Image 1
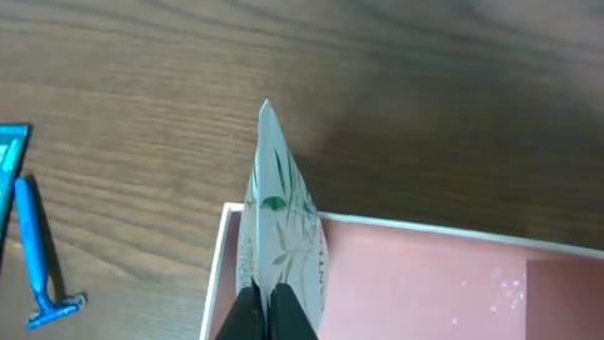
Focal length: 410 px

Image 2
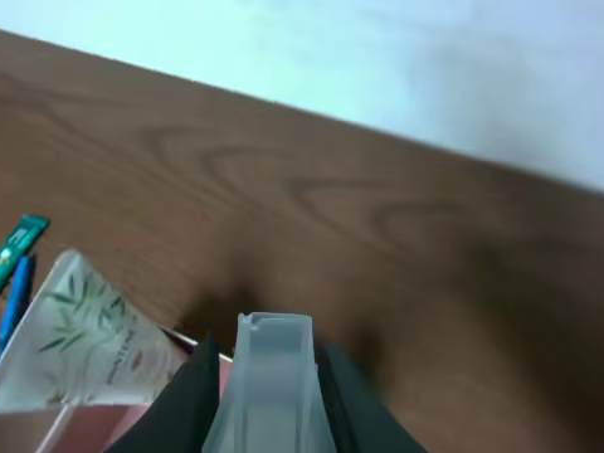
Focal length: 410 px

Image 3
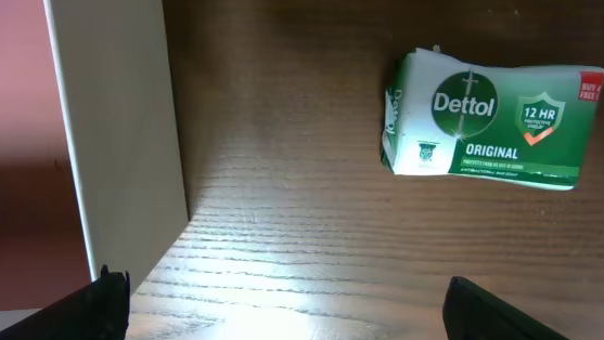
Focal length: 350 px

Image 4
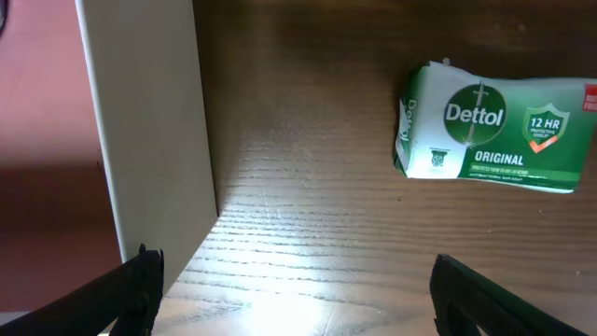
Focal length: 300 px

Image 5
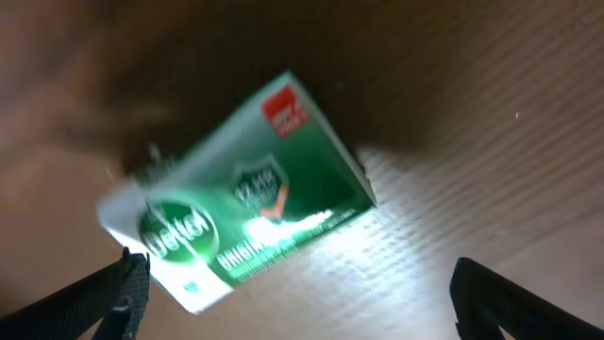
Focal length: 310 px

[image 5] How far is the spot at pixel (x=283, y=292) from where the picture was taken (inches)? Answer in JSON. {"answer_in": 5.9}
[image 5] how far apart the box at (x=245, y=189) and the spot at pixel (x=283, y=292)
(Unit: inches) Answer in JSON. {"answer_in": 3.0}
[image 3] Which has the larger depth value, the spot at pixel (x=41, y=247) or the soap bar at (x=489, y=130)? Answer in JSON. {"answer": "spot at pixel (x=41, y=247)"}
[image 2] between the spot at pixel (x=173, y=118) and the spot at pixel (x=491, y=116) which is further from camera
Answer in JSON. {"answer": "spot at pixel (x=173, y=118)"}
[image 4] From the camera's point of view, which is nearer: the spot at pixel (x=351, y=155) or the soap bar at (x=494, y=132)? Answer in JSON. {"answer": "soap bar at (x=494, y=132)"}
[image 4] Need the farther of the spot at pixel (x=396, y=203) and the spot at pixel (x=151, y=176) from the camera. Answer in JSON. {"answer": "spot at pixel (x=396, y=203)"}
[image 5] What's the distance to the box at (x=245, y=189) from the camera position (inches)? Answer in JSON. {"answer_in": 3.9}
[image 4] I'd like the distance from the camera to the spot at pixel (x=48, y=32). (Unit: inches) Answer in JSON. {"answer_in": 6.3}
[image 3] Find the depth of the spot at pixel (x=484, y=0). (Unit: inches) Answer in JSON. {"answer_in": 6.9}
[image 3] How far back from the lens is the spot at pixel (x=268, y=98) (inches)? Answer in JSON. {"answer_in": 7.0}
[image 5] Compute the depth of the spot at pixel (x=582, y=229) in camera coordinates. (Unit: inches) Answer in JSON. {"answer_in": 5.3}
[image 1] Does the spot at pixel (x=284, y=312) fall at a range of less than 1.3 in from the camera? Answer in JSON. {"answer": false}
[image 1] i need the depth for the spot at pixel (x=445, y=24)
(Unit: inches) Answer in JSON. {"answer_in": 12.7}
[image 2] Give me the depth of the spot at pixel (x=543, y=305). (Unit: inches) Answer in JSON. {"answer_in": 14.8}
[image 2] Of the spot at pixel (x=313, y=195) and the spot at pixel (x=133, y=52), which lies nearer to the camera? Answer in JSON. {"answer": "spot at pixel (x=313, y=195)"}
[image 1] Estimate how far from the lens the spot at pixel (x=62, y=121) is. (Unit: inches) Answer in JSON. {"answer_in": 12.4}
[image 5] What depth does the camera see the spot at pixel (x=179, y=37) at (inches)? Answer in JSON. {"answer_in": 4.4}
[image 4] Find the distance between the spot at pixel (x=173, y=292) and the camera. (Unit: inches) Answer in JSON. {"answer_in": 7.7}
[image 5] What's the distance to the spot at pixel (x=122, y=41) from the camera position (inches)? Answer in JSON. {"answer_in": 4.4}
